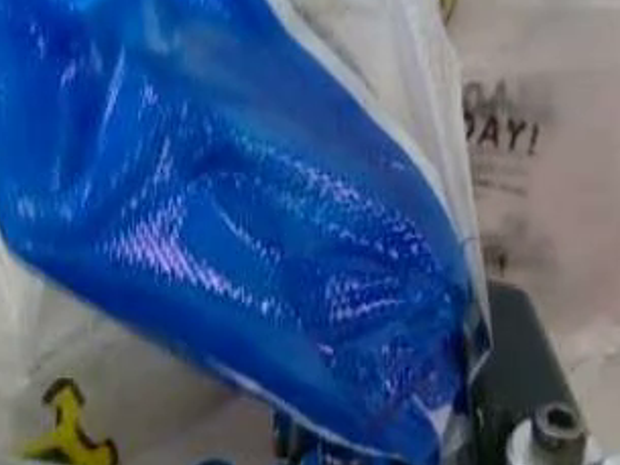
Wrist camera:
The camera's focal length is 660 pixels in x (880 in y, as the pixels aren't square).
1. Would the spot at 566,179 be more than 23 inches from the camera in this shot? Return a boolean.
False
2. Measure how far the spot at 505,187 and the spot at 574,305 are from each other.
2.6 inches.
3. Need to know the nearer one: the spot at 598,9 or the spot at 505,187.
The spot at 598,9.
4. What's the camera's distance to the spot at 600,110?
13.4 inches.
